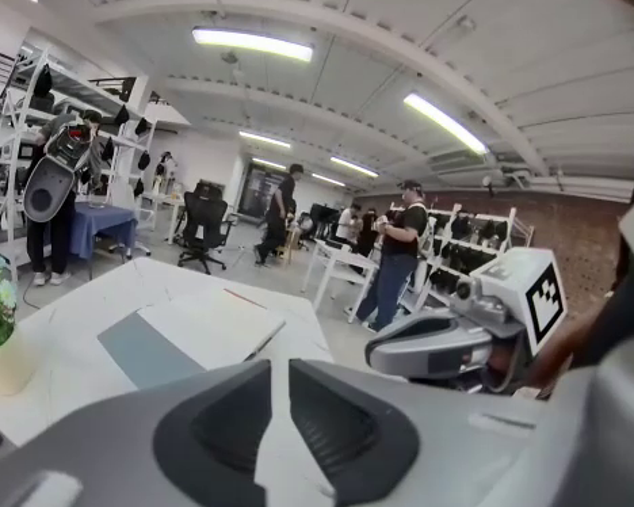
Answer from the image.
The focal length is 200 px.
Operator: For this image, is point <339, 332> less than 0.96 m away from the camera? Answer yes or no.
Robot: No
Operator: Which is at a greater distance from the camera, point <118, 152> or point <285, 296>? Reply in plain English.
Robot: Comparing how far point <118, 152> and point <285, 296> are from the camera, the farther is point <118, 152>.
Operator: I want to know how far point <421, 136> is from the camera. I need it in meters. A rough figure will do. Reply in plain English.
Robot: In this image, the depth of point <421, 136> is roughly 3.1 m.
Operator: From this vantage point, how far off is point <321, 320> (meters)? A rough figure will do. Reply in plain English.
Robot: The camera is separated from point <321, 320> by 2.3 m.
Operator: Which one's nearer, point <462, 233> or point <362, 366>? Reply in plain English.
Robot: Checking point <462, 233> against point <362, 366>, the one with less depth is point <362, 366>.
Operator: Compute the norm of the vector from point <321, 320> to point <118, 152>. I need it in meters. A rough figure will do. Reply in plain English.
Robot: The 3D distance between point <321, 320> and point <118, 152> comes to 3.8 m.
